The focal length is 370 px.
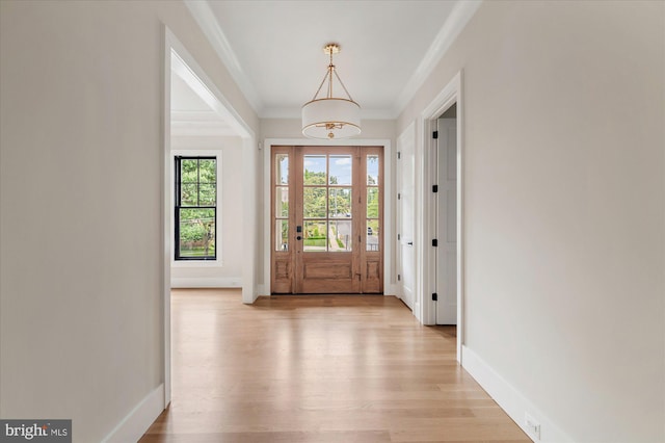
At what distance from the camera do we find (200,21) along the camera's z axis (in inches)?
114

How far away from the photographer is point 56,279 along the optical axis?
1.36 meters

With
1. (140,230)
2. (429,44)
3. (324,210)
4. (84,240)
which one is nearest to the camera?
(84,240)

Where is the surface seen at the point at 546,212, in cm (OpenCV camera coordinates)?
(109, -5, 187)

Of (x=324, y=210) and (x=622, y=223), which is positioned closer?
(x=622, y=223)

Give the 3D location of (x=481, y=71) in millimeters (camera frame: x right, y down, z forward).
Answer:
(1065, -1072, 2609)

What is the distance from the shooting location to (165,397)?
7.51ft

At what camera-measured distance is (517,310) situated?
214cm

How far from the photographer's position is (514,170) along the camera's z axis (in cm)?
217

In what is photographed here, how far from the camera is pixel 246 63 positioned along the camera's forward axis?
4.00 m

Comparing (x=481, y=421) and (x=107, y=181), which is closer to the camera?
(x=107, y=181)

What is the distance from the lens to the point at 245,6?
2887mm

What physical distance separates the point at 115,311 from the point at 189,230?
5.00 meters

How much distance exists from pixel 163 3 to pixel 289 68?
1899 millimetres

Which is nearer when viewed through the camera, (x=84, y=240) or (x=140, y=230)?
(x=84, y=240)

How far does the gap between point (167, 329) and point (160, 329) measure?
0.23 feet

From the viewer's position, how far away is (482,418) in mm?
2168

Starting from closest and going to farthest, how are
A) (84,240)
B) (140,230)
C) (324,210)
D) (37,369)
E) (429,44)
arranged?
1. (37,369)
2. (84,240)
3. (140,230)
4. (429,44)
5. (324,210)

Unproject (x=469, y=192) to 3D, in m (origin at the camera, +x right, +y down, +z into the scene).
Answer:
(1.06, -0.22, 2.83)

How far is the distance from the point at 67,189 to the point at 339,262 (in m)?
4.67

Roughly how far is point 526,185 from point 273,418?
6.52 ft

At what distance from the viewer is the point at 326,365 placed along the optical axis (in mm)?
2975

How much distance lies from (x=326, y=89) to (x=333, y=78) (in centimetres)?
38
